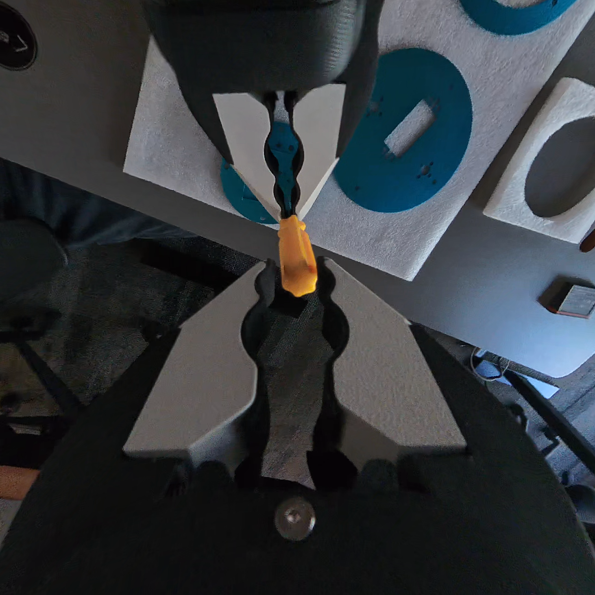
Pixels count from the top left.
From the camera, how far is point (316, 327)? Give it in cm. ~125.2 cm
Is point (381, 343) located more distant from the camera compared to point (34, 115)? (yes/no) no
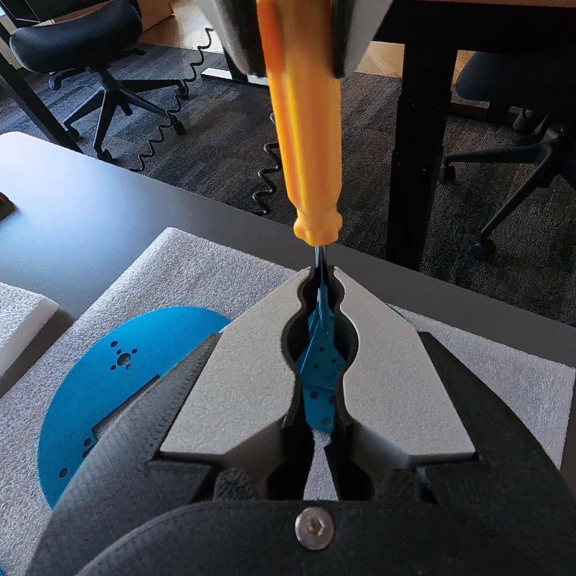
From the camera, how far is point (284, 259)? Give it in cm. ~23.0 cm
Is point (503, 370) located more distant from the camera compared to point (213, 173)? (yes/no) no
